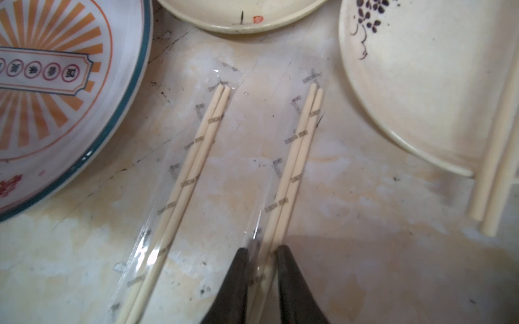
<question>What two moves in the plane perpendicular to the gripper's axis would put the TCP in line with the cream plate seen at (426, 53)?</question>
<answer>4.1 inches to the right and 3.7 inches up</answer>
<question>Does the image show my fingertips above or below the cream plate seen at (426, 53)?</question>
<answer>below</answer>
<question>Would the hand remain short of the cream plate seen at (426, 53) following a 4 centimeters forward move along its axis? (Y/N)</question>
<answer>Y</answer>
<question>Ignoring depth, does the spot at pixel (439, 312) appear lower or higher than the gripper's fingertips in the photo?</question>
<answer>lower</answer>
